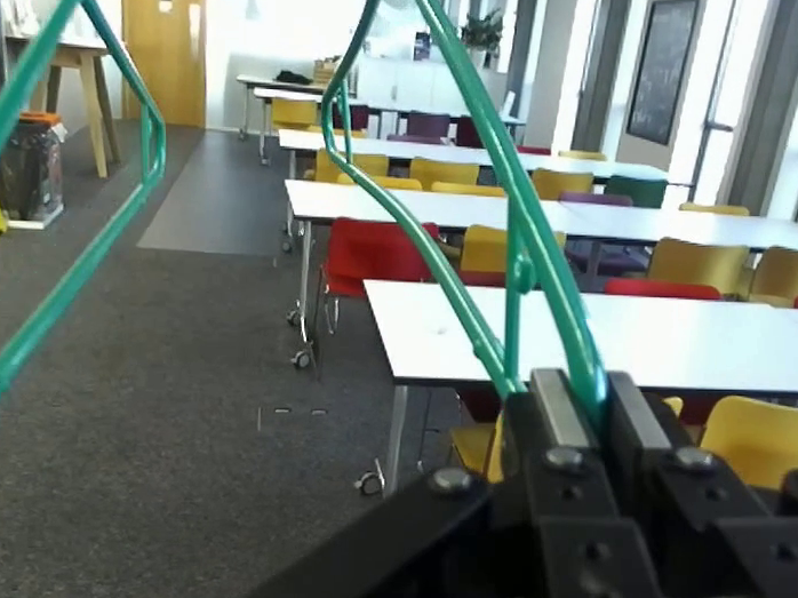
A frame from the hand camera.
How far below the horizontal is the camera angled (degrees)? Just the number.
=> 18
